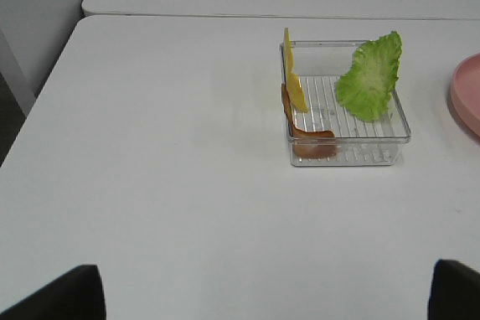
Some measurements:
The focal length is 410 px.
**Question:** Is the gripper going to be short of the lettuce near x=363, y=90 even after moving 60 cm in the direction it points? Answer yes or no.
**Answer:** No

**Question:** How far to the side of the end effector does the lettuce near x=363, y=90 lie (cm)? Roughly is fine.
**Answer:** 13 cm right

